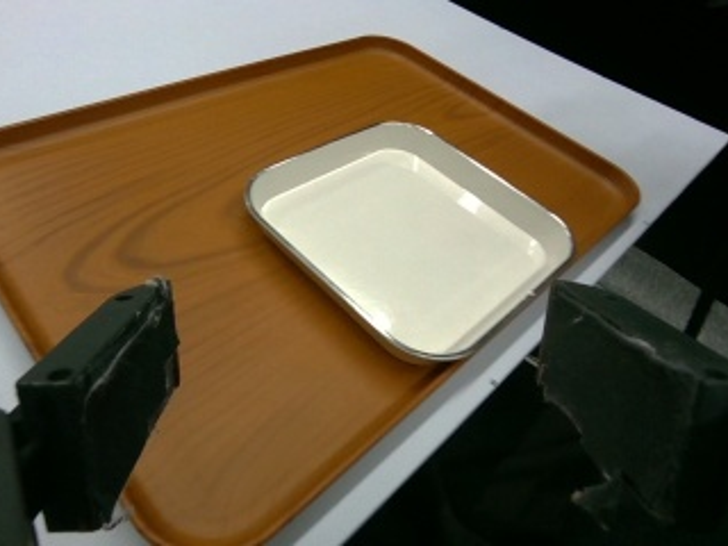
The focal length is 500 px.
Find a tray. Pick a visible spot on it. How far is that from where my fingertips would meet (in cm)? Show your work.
Where the fingertips would meet: at (363, 306), depth ≈ 11.4 cm
Tray: at (428, 246), depth ≈ 29.3 cm
Ahead = object depth − fingertip depth = 29.3 − 11.4 = 17.9 cm
Right of the fingertips ≈ 5.4 cm
Down from the fingertips ≈ -2.3 cm
Distance = √(ahead² + right² + down²) = √(17.9² + 5.4² + (-2.3)²) = 18.8 cm
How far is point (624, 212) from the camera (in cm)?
32.6
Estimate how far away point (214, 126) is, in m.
0.339
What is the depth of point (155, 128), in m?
0.327
